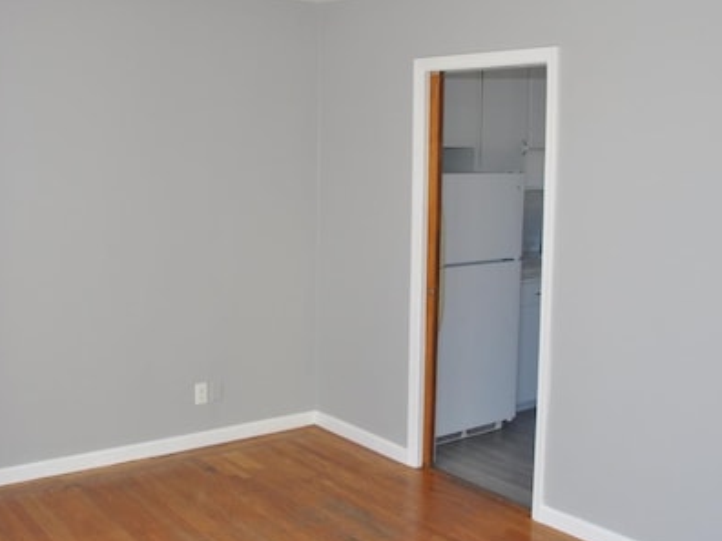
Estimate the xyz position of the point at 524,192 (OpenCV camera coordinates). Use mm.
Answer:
(1052, -506, 5477)

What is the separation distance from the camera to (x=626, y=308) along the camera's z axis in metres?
3.59

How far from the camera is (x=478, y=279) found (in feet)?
16.8

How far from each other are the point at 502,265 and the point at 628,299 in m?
1.70

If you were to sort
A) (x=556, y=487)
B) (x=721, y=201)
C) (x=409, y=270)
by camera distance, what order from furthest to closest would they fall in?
1. (x=409, y=270)
2. (x=556, y=487)
3. (x=721, y=201)

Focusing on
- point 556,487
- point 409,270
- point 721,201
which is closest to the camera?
point 721,201

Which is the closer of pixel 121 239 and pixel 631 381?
pixel 631 381

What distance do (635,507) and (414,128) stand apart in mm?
2166

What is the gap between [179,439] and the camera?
16.1 feet

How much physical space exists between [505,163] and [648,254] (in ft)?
7.27

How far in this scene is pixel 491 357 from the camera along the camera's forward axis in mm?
5228

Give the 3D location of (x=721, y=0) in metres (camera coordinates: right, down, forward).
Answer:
(1.35, -1.01, 3.14)

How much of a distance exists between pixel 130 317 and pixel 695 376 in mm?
2877

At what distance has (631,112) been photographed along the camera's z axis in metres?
3.49

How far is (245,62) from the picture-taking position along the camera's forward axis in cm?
487

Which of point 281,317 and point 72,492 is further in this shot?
point 281,317

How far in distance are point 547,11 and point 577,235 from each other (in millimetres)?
1012

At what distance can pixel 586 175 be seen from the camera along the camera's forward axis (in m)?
3.70

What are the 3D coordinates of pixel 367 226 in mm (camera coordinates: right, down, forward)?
(37, -254, 4935)

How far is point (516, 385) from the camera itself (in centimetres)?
553

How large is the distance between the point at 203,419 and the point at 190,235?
108 centimetres

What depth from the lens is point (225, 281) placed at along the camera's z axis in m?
4.97

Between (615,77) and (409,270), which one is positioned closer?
(615,77)
